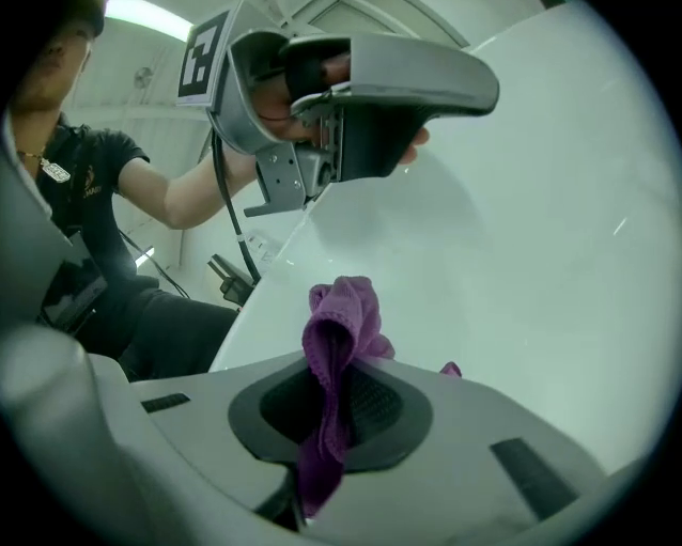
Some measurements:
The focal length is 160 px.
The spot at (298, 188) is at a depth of 10.0 centimetres.
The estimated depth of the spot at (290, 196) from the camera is 10.4 centimetres.
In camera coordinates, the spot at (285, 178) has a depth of 9.7 centimetres.
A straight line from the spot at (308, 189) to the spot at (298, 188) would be 0.7 centimetres long.
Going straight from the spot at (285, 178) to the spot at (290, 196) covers 1.2 centimetres.
